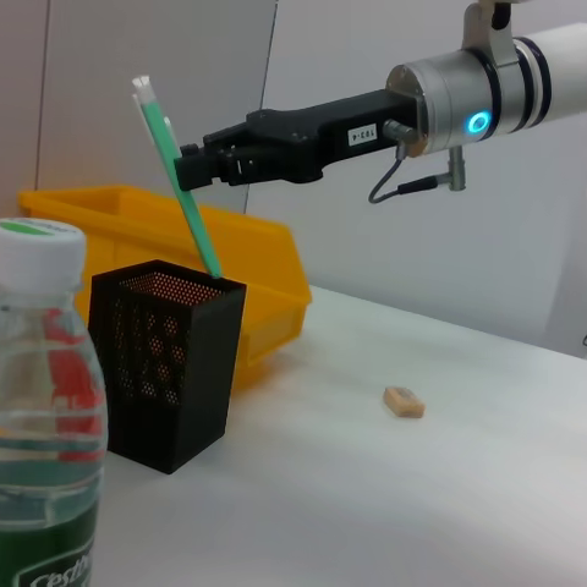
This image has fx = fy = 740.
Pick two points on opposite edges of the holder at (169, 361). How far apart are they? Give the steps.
Real size ≈ 13.3 cm
Edges: (141, 463), (173, 264)
Size in the image = sqrt((173 - 141)^2 + (463 - 264)^2) = 202 px
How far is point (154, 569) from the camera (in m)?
0.366
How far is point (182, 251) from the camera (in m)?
0.548
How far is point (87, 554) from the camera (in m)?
0.277
